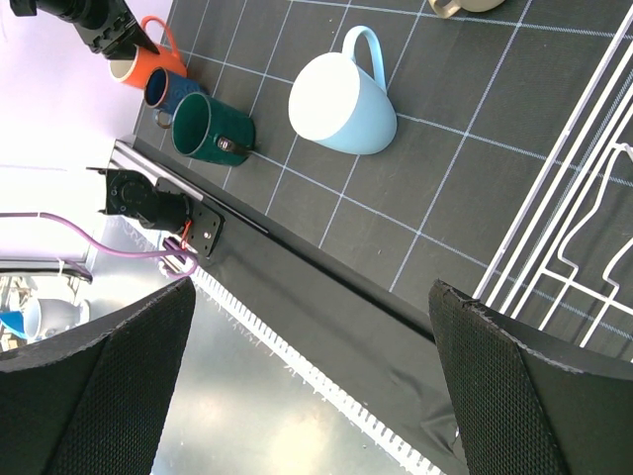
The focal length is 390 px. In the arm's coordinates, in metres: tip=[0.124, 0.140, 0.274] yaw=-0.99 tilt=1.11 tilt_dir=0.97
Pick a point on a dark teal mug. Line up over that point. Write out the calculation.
Dark teal mug: at (212, 133)
Spot straight below the gripper: (488, 281)
Error right in the picture ≈ -0.310 m
Error up in the picture ≈ 0.189 m
Picture right, in the arm's axes = (cos(yaw), sin(yaw)) = (cos(-0.99), sin(-0.99)) = (0.549, -0.836)
Picture up, in the arm's axes = (-sin(yaw), cos(yaw)) = (0.836, 0.549)
Move = error right · picture right + error up · picture up = -0.310 · (0.549, -0.836) + 0.189 · (0.836, 0.549) = (-0.012, 0.363) m
Goal = tip + move = (0.124, 0.140) + (-0.012, 0.363) = (0.112, 0.503) m
Distance to move = √((-0.012)² + 0.363²) = 0.363 m
Lined up before moving (within 0.02 m)? 0.363 ≥ 0.02, so no
